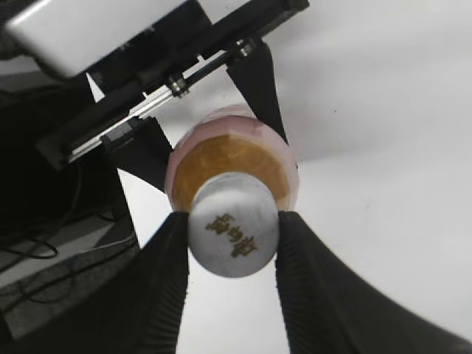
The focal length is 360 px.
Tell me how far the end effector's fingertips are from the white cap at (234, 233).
Roughly 20 mm.
